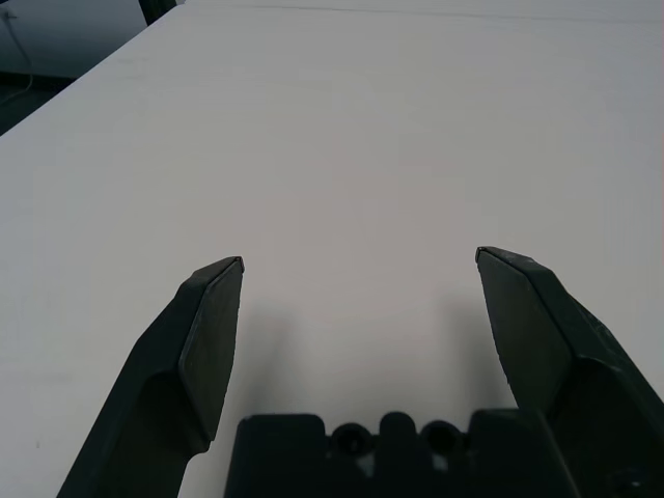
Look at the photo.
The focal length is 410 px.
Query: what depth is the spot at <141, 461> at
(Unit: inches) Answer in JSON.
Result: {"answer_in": 2.7}
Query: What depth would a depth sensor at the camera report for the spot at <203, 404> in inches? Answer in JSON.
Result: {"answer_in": 3.4}
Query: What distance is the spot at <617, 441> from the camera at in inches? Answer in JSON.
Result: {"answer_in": 2.7}
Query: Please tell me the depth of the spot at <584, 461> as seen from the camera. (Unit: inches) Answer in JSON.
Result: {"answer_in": 3.0}
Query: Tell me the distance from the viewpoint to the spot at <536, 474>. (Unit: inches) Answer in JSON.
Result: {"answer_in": 2.1}
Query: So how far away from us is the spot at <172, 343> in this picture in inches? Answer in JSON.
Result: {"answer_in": 3.2}
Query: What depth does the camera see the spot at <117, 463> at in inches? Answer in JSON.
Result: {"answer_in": 2.5}
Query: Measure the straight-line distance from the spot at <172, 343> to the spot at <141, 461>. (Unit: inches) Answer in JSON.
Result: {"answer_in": 0.8}
